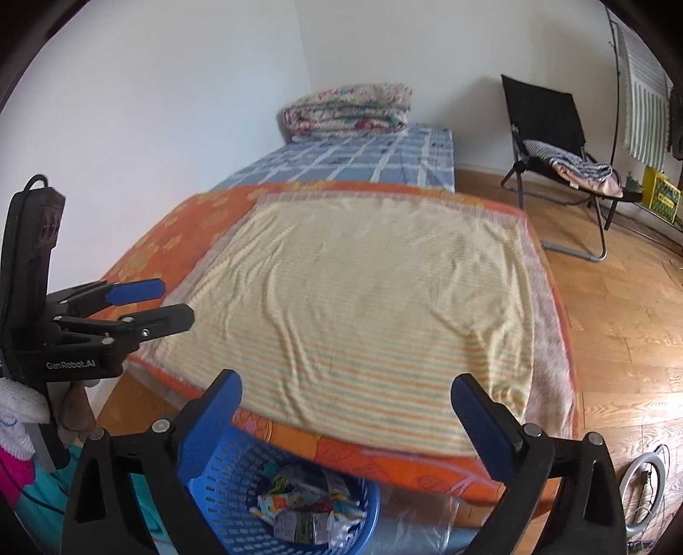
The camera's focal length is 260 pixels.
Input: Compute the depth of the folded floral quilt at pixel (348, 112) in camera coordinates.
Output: 1.212 meters.
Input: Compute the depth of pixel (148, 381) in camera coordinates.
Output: 0.674 meters.
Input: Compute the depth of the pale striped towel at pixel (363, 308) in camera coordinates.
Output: 0.349 meters.
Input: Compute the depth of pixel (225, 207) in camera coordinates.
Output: 0.709 meters.
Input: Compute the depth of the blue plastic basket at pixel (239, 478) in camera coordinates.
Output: 0.346 meters.
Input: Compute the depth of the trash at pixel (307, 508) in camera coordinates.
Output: 0.339 meters.
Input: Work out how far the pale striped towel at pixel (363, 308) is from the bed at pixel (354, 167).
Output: 0.709 meters.
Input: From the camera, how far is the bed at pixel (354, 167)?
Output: 0.868 meters.
